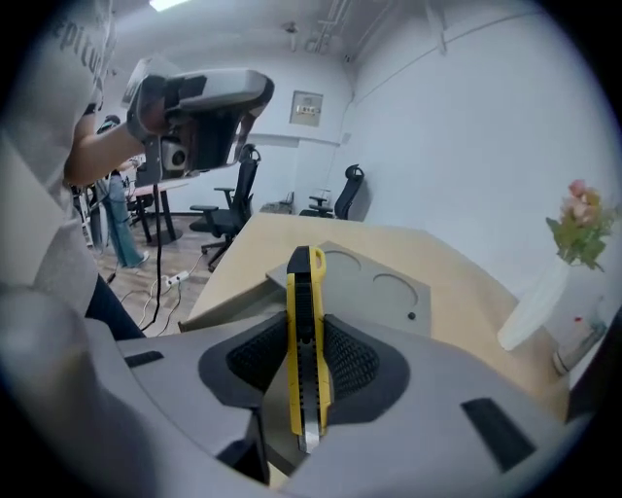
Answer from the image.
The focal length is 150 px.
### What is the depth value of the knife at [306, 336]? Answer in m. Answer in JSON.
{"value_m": 0.092}

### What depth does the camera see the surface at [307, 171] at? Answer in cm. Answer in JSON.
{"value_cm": 240.8}

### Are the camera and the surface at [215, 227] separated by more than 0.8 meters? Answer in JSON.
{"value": true}

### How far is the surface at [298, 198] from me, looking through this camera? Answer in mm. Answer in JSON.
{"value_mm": 2631}

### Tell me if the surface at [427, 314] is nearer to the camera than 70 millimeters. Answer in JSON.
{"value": false}

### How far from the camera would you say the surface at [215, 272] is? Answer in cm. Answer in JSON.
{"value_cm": 26.9}

